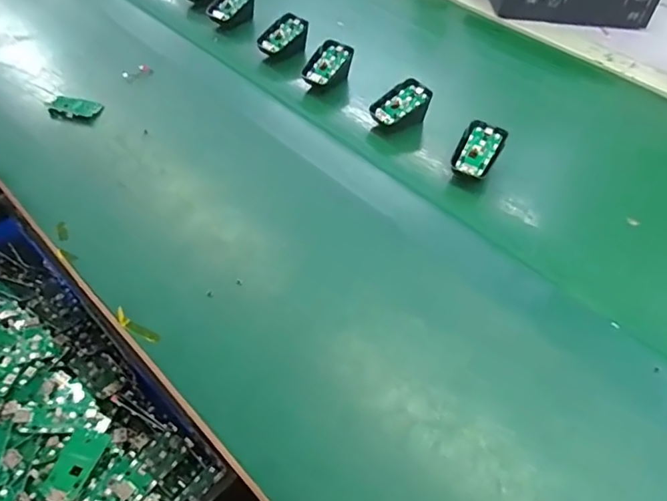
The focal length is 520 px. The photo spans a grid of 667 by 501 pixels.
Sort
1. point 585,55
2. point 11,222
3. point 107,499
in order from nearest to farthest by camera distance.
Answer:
point 107,499
point 11,222
point 585,55

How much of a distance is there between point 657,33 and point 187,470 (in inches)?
35.64

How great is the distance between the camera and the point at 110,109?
2.012 feet

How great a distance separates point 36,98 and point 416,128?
44.1 cm

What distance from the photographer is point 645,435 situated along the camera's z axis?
1.237 feet

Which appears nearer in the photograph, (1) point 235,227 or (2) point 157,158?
(1) point 235,227

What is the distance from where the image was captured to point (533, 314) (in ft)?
1.473

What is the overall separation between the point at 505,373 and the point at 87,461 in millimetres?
353

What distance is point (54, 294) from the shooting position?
0.566 meters

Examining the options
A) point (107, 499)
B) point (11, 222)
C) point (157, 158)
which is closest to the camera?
point (107, 499)

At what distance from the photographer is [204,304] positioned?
442 mm

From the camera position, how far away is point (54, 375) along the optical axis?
493 mm

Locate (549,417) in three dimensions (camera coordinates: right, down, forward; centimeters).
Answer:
(16.1, 12.4, 38.5)

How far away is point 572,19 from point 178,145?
2.087 ft

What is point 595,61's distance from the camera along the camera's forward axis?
29.25 inches

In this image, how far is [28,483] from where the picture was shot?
430mm

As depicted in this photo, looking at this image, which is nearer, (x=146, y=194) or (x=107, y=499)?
(x=107, y=499)

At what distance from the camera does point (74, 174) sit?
1.741 feet

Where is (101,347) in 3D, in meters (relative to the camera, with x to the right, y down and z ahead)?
(-0.236, 0.098, 0.530)

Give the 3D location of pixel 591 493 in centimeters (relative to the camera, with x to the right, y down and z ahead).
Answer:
(17.6, 16.6, 35.1)

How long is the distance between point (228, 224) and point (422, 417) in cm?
25.0

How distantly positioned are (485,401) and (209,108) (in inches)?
17.61
